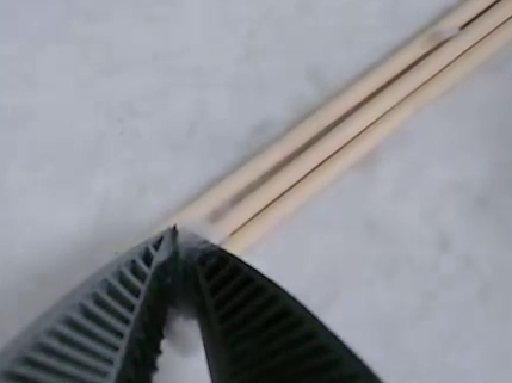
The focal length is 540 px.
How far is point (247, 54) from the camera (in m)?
0.162
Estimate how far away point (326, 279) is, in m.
0.137
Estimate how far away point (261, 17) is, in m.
0.166
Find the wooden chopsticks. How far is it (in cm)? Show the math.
Location: (388, 86)
Endpoints: (373, 67), (409, 115)
Size in the image = sqrt((409 - 373)^2 + (115 - 67)^2) = 60 px
Actual size: about 1.7 cm
Depth = focal length * actual size / size in the image = 540 * 1.7 / 60 = 15.3 cm
